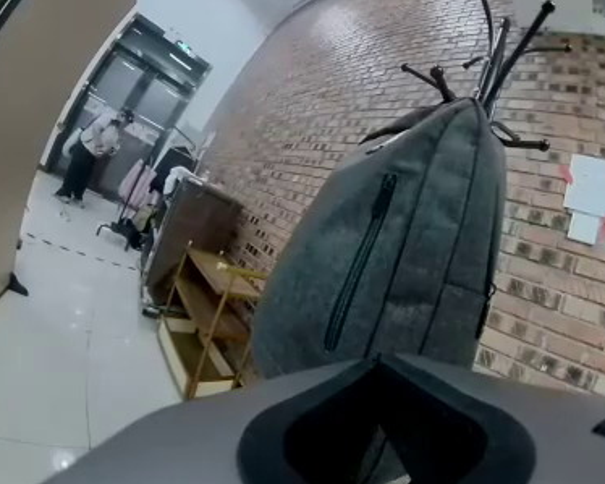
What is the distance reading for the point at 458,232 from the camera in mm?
160

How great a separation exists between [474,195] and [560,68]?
1.158 metres

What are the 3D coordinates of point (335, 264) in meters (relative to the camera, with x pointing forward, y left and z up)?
(0.220, -0.030, -0.021)

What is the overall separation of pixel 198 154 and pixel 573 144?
4.259 m

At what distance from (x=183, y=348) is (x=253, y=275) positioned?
27.35 inches

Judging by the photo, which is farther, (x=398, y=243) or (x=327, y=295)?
(x=327, y=295)

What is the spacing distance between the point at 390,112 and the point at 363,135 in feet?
0.623

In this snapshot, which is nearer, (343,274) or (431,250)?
(431,250)

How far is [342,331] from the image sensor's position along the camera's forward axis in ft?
0.625

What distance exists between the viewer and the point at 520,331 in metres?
0.485

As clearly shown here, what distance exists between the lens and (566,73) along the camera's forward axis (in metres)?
0.480

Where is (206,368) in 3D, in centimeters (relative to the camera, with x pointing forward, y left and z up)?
(126.4, 54.6, -66.9)

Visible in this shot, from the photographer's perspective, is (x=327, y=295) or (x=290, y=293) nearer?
(x=327, y=295)

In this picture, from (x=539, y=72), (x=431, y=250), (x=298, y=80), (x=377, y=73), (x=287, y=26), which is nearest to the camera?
(x=431, y=250)

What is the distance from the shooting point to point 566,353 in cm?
36.8

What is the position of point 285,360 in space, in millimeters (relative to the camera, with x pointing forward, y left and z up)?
(227, 20, -113)

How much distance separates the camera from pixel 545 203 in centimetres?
50.7

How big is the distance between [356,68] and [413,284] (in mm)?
1866

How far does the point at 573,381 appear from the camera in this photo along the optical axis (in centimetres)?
33.1

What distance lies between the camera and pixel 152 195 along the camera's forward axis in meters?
2.887

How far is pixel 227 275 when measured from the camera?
4.284 ft

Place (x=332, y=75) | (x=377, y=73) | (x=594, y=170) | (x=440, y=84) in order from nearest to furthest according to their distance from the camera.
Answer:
(x=440, y=84)
(x=594, y=170)
(x=377, y=73)
(x=332, y=75)

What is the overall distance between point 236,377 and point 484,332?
120.3 cm
